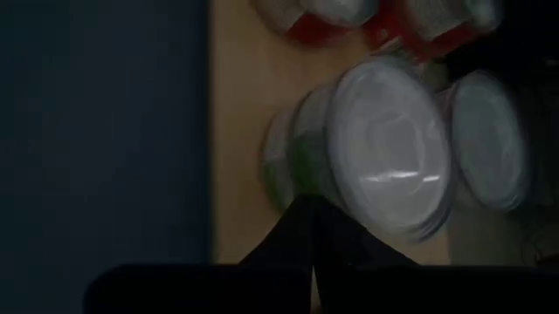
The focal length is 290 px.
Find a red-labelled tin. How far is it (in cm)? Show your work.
Position in the image: (417, 29)
Edges: (365, 31), (490, 31)
Apparent span = 490 - 365 = 125 px
Actual span: about 8.3 cm
Depth = focal length * actual span / apparent span = 290 * 8.3 / 125 = 19.3 cm
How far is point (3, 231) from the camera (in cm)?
13.6
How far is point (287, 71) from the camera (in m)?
0.178
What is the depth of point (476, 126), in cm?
16.6
